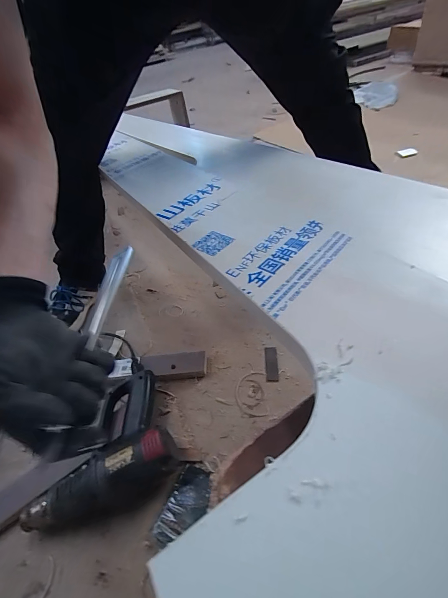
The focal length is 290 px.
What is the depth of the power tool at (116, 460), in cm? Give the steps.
Edges: (150, 371), (31, 531)
Actual span across the view ≈ 31.4 cm
Span in the image = √((150 - 31)² + (531 - 371)²) = 199 px
Distance from the camera = focal length × actual span / span in the image = 290 × 31.4 / 199 = 45.8 cm
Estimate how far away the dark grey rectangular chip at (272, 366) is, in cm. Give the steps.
Edges: (270, 347), (272, 382)
Actual span across the view ≈ 6.9 cm
Span in the image = √((272 - 270)² + (382 - 347)²) = 35 px
Distance from the camera = focal length × actual span / span in the image = 290 × 6.9 / 35 = 57.2 cm
